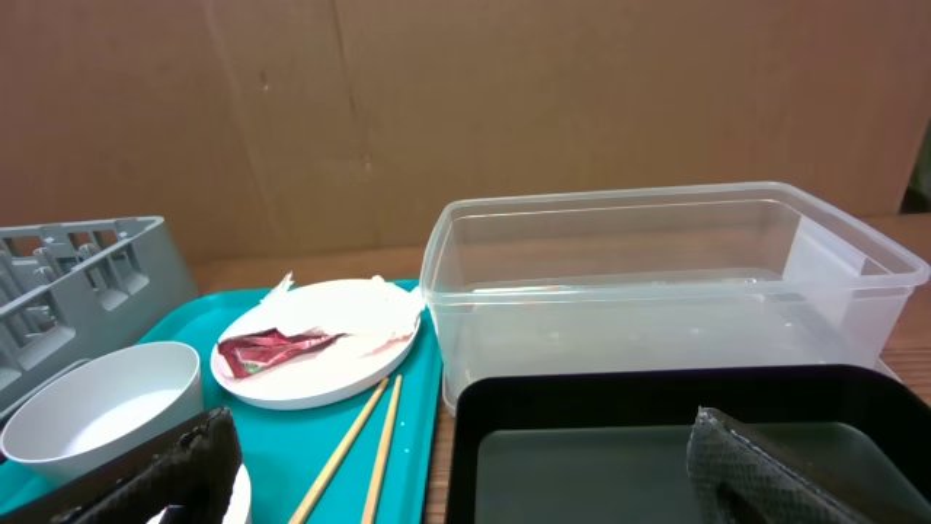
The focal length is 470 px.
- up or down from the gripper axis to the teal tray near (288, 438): down
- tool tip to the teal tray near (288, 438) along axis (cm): 18.2
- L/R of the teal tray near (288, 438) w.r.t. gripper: left
